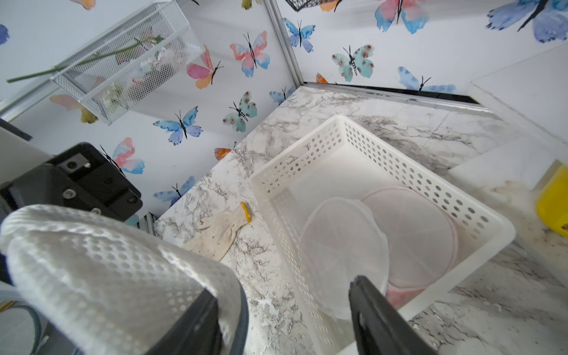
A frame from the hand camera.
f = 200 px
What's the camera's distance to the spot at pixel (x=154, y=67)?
43.2 centimetres
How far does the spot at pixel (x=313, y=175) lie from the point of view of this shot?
47.2 centimetres
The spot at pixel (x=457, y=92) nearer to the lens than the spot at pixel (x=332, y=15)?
Yes
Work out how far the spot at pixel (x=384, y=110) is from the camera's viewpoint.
51.3 centimetres
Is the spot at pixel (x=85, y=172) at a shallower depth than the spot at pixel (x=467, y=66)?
Yes
